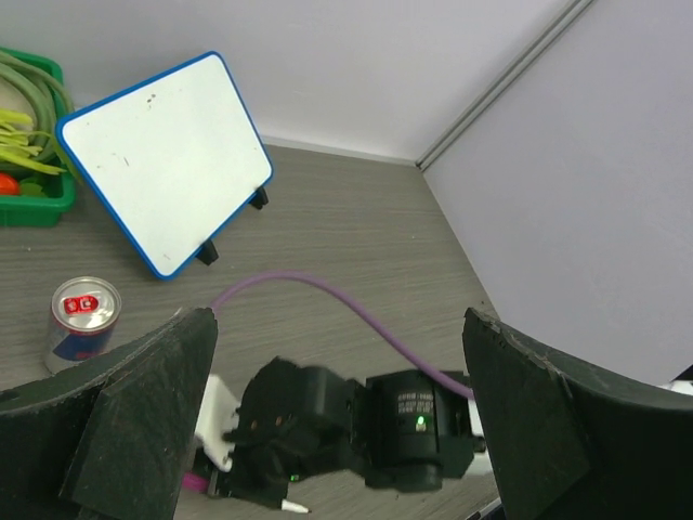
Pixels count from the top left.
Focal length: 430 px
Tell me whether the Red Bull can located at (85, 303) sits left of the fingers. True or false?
True
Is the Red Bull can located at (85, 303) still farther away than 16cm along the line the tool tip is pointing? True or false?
False
